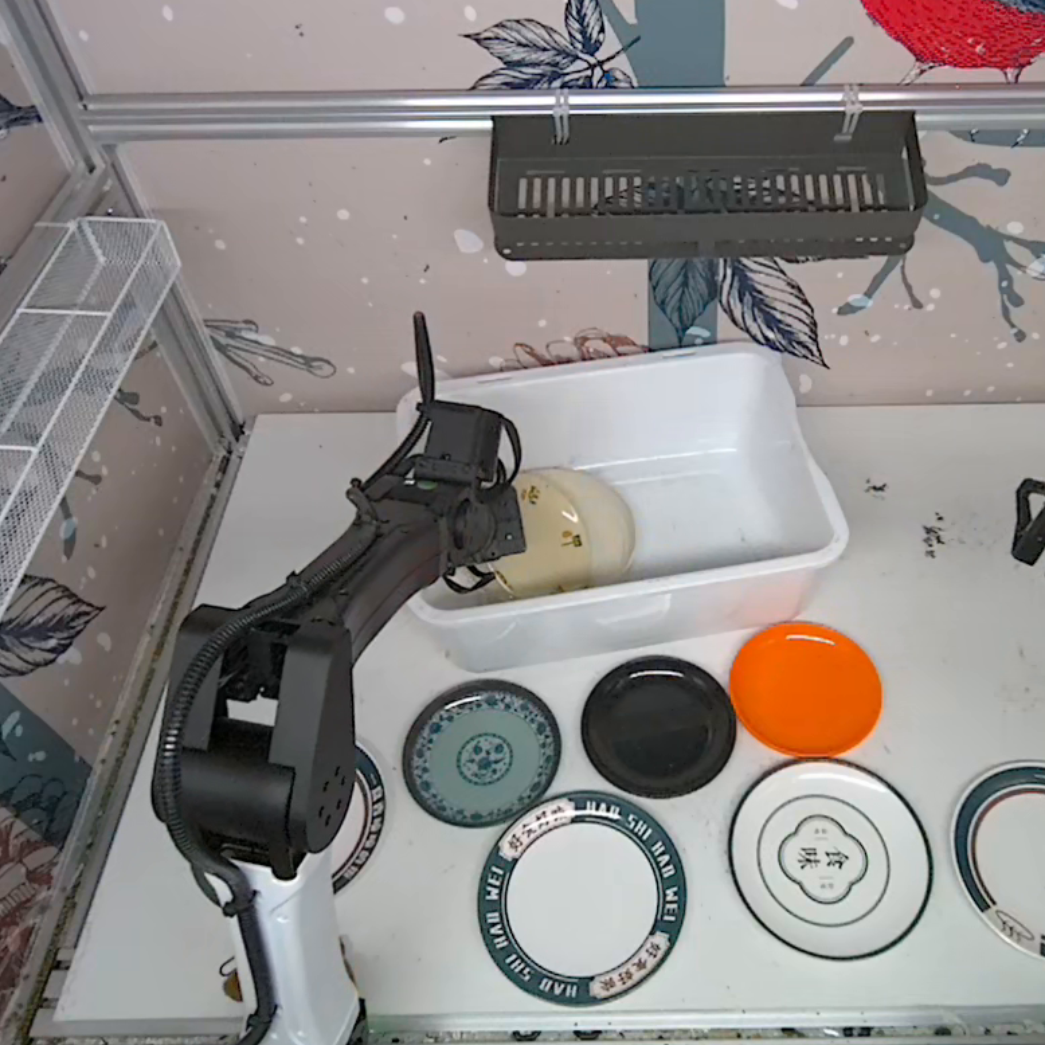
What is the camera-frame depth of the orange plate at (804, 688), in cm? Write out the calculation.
Real size: about 15.5 cm
Edges: (748, 633), (859, 743)
Apparent size = sqrt((859 - 748)^2 + (743 - 633)^2) = 156 px
Focal length: about 980 px
Distance = focal length * real size / apparent size = 980 * 15.5 / 156 = 97.4 cm
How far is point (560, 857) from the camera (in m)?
0.879
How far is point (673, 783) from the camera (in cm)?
91.5
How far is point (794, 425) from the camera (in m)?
1.047
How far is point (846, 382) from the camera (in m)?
1.261
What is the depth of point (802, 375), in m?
1.259
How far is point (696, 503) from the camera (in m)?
1.161
